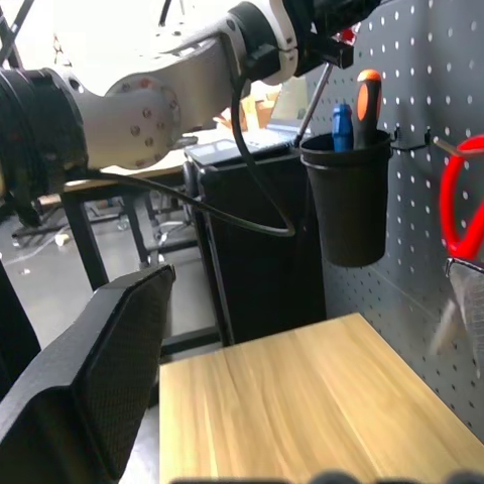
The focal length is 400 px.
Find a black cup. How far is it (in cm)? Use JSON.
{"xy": [350, 178], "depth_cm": 32.8}
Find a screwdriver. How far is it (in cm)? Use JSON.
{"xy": [370, 93], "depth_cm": 32.9}
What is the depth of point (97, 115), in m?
0.209
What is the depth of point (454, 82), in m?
0.293
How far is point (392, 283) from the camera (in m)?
0.466
